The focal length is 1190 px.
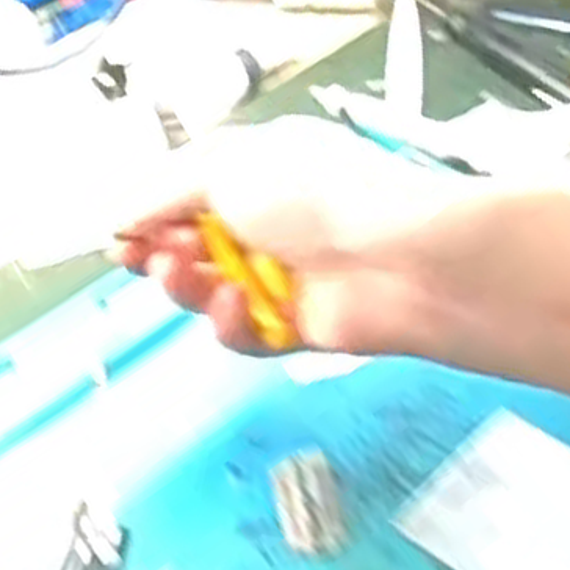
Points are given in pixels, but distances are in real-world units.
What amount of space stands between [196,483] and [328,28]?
303mm

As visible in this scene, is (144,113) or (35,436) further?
(144,113)

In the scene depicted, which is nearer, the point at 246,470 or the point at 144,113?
the point at 246,470

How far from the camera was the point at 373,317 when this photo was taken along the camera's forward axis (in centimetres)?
35.5

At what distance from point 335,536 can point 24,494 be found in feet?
0.373

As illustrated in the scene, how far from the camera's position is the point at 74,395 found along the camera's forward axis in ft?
1.532

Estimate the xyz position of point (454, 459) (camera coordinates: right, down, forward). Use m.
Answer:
(0.062, 0.063, 0.433)

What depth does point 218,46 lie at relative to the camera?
64.4cm

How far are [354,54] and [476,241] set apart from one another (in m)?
0.317

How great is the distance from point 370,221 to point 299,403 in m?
0.136

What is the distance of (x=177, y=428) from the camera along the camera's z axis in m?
0.456

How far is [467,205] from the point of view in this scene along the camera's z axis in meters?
0.335

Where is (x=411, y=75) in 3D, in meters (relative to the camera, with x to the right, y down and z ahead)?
(0.064, -0.106, 0.599)

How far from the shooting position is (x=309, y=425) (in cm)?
45.3

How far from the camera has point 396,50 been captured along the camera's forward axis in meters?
0.623

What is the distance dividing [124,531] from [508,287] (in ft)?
0.567

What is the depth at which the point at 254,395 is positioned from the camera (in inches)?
18.30

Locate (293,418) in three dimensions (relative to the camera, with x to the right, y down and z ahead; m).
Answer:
(0.003, 0.051, 0.456)

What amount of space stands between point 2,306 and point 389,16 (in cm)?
27.2

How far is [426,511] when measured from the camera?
1.374ft
